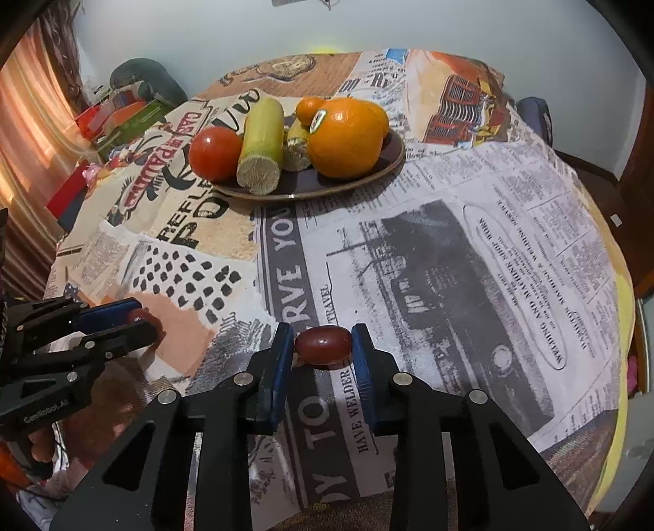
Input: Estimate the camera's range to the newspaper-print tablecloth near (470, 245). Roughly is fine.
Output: 15 cm
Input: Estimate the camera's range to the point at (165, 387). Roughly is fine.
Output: 12 cm
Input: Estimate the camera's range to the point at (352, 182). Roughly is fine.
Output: 17 cm
